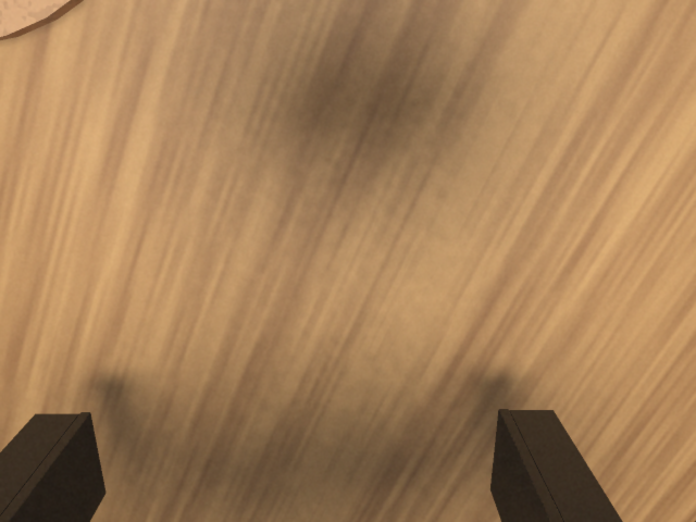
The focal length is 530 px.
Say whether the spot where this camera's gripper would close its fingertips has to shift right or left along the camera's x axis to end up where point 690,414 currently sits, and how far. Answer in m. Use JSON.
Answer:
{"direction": "right", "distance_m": 0.094}

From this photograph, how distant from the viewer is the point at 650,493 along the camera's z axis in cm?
13.8

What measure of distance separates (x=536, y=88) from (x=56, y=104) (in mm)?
94

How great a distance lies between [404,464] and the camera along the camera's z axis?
13.5cm

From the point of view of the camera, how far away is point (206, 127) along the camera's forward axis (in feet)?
0.348

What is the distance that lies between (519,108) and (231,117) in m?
0.057

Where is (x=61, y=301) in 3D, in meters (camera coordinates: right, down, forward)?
(-0.064, 0.009, 0.119)

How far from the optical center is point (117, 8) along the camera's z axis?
3.88 inches

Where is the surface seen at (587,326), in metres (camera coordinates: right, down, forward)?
(0.055, 0.015, 0.122)

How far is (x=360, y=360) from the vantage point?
0.125 m

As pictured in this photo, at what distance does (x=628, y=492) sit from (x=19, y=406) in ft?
0.504

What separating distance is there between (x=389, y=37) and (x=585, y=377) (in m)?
0.089

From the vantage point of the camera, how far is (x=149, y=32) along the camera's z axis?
100mm

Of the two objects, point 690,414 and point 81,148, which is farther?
point 690,414

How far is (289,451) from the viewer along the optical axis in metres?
0.133

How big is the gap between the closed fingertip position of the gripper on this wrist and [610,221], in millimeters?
81

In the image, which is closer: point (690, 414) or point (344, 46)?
point (344, 46)

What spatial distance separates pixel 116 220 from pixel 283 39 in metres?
0.051

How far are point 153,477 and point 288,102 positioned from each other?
9.9cm

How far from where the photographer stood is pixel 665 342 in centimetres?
12.3

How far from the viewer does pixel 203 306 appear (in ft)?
0.392

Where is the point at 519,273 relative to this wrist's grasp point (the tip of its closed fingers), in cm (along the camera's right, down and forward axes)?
(4.8, -3.6, 0.8)

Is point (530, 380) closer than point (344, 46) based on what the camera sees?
No

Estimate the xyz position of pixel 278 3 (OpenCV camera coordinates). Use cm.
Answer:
(-1.3, -4.7, 9.8)
